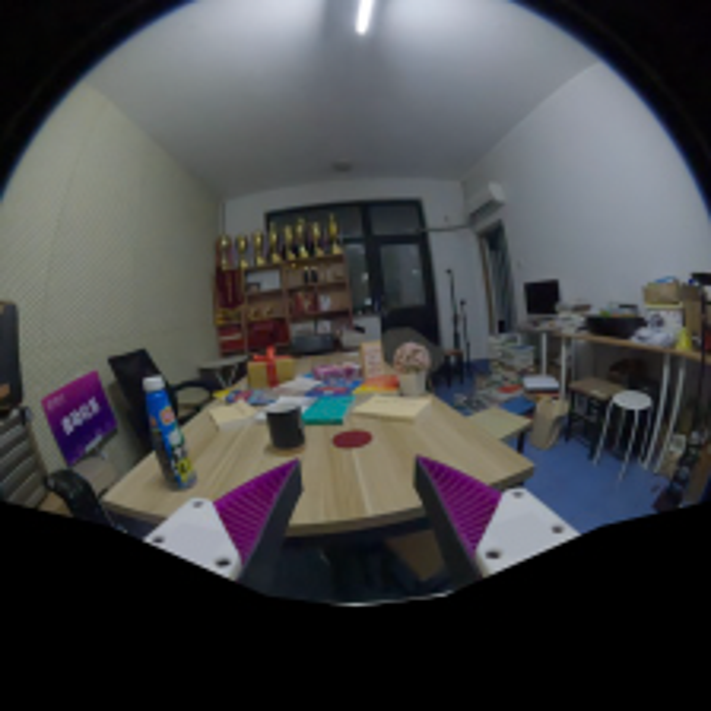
**If I'm looking through this camera, how far away is the spot at column 477, row 518?**
about 0.3 ft

**If I'm looking through this camera, how far away is the spot at column 195, row 268?**
about 8.9 ft

**If I'm looking through this camera, how far away is the spot at column 493, row 426?**
about 3.7 ft

**If I'm looking through this camera, how far away is the spot at column 579, row 258?**
about 5.7 ft

**If I'm looking through this camera, how far away is the spot at column 312, row 299?**
about 11.4 ft

**If I'm looking through this camera, how far away is the spot at column 172, row 392?**
about 5.5 ft

